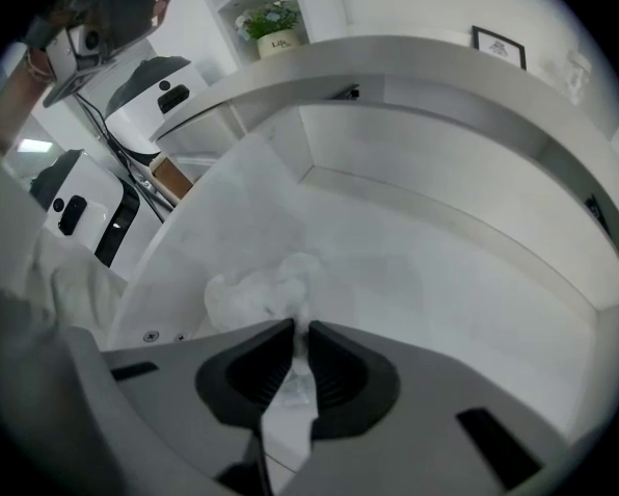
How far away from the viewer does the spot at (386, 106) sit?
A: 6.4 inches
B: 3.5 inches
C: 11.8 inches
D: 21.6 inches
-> B
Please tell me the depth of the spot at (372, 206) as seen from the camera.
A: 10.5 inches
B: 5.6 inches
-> B
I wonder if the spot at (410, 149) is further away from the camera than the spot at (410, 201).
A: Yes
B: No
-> B
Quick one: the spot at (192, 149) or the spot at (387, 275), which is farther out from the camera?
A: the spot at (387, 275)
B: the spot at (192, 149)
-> B
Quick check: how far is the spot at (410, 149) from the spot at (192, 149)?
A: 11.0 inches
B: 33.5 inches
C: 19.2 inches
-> A
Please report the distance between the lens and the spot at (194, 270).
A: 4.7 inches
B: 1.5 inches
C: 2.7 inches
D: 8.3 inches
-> A
